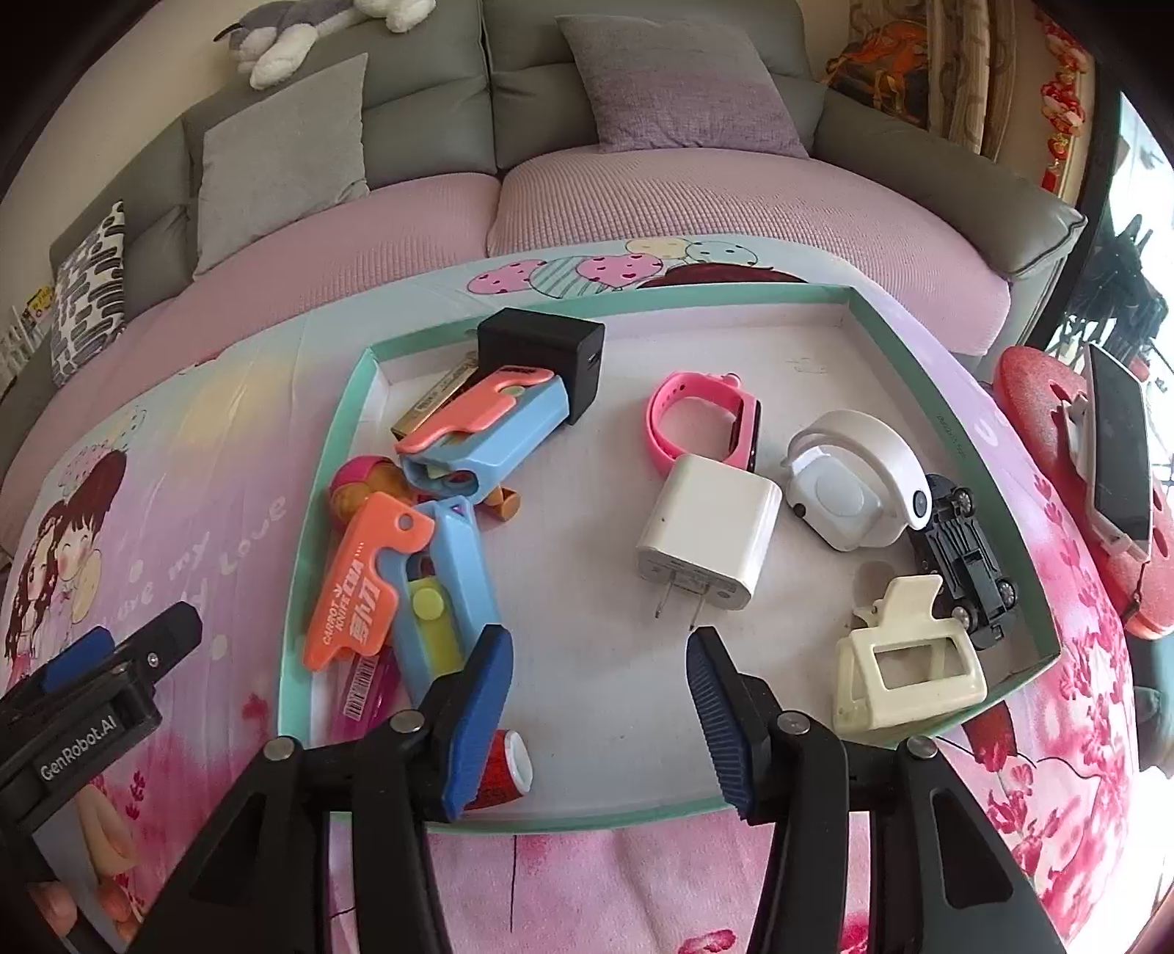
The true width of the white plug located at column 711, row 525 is 40 millimeters.
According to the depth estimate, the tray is 142 millimeters from the camera.
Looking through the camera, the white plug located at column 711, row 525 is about 143 millimeters away.
